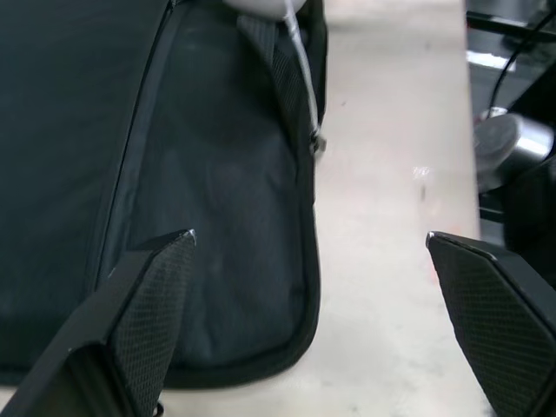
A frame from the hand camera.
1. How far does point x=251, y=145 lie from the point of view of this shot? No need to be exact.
about 21 centimetres
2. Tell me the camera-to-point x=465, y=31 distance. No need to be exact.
about 30 centimetres
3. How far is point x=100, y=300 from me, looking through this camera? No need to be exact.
about 6 centimetres
